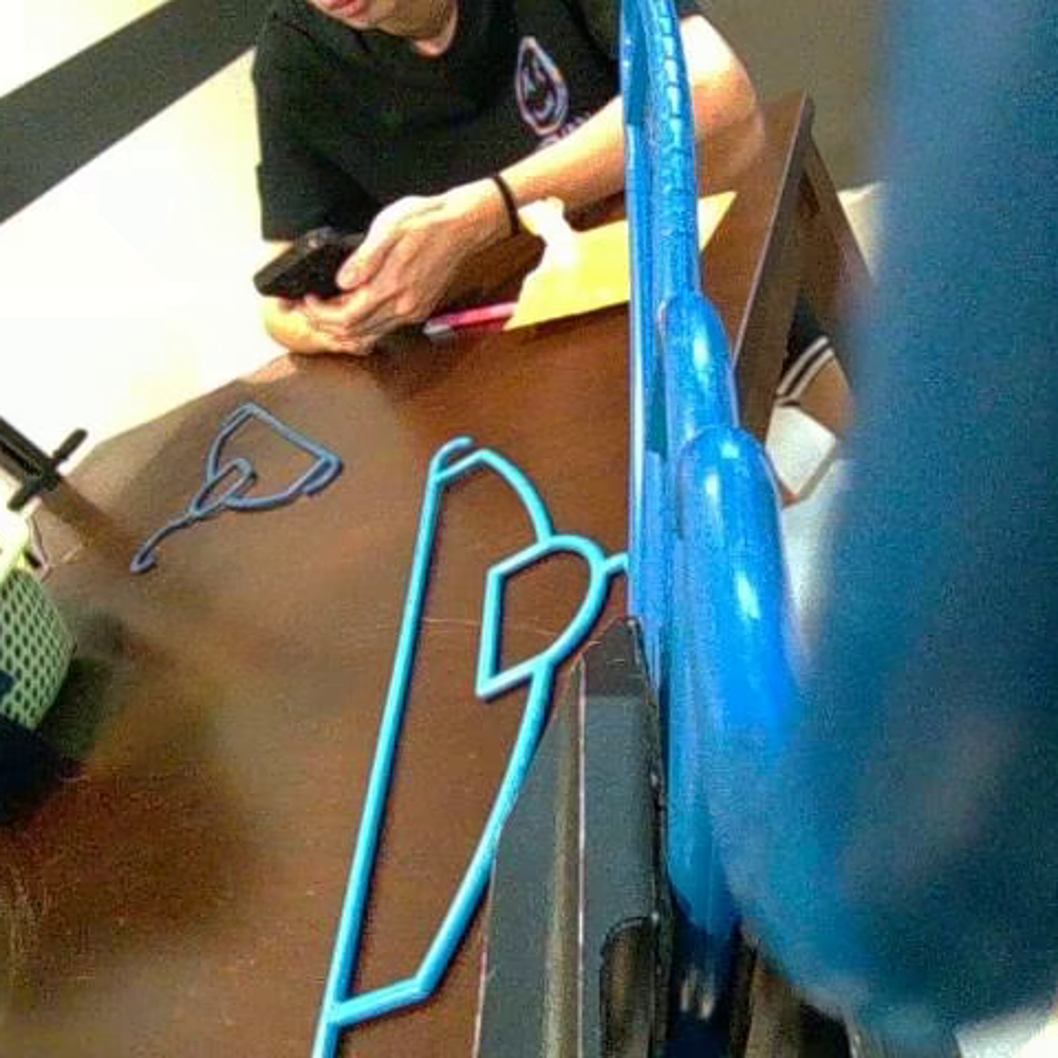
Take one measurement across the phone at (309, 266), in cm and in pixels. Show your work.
Actual span ≈ 4.6 cm
Opposite edges: (309, 232), (309, 294)
Span in the image = 294 − 232 = 62 px
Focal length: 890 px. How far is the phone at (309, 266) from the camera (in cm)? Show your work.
Depth = focal length × actual span ÷ span in the image = 890 × 4.6 ÷ 62 = 66.0 cm
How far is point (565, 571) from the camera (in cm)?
37.8
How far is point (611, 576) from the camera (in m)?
0.355
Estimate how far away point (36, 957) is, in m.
0.393
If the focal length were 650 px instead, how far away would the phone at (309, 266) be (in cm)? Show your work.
Depth = focal length × actual span ÷ span in the image = 650 × 4.6 ÷ 62 = 48.2 cm
